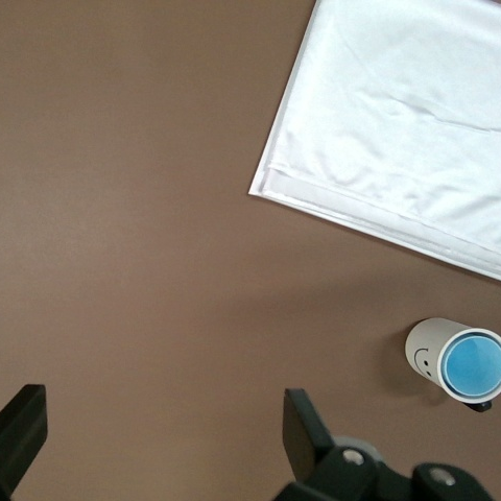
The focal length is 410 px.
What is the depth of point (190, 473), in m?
0.588
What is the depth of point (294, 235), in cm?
57.1
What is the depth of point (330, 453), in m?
0.111
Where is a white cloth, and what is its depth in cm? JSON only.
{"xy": [395, 141], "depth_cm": 56.4}
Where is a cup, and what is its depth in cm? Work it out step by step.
Pixel: (464, 359)
Edges: (443, 388), (473, 328)
Size in pixels = sqrt((473 - 443)^2 + (388 - 328)^2) = 67 px
True size: about 8.3 cm
Depth = focal length * true size / size in pixels = 410 * 8.3 / 67 = 50.8 cm
